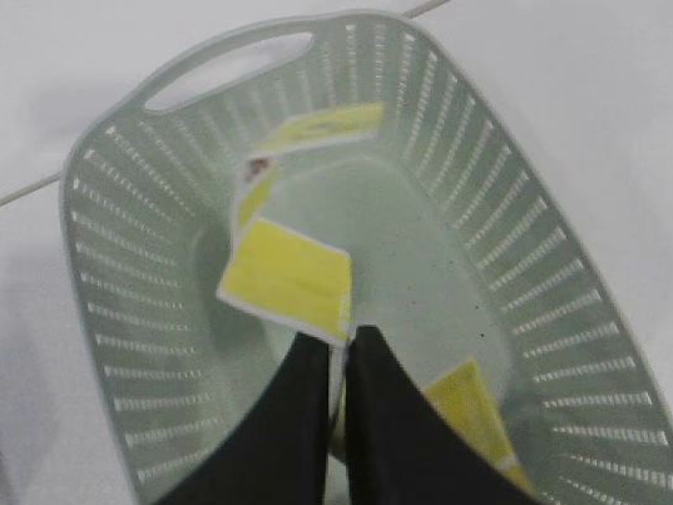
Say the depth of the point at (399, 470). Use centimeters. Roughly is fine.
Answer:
roughly 7 cm
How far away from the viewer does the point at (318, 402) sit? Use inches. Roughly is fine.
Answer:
roughly 4 in
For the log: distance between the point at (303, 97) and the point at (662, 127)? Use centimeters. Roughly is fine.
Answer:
roughly 17 cm
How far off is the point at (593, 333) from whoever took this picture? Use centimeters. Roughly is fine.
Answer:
roughly 22 cm
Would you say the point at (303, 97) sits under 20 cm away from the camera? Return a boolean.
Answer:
false
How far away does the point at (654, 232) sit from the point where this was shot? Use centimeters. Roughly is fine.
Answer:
roughly 28 cm
